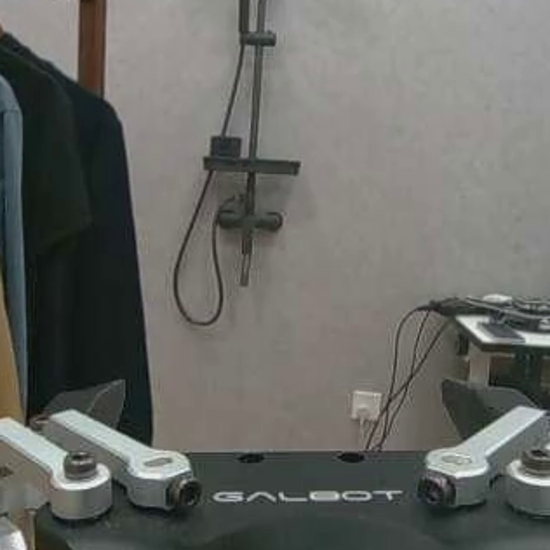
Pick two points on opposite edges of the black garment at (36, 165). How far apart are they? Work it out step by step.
Real size ≈ 41.8 cm
Edges: (20, 58), (67, 360)
Apparent size = √((67 - 20)² + (360 - 58)²) = 306 px
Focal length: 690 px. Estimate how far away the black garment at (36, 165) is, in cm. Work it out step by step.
Depth = focal length · real size / apparent size = 690 · 41.8 / 306 = 94.3 cm
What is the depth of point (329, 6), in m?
2.010
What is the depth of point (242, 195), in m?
2.022
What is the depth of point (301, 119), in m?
2.047
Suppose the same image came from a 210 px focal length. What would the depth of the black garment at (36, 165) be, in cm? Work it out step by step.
Depth = focal length · real size / apparent size = 210 · 41.8 / 306 = 28.7 cm
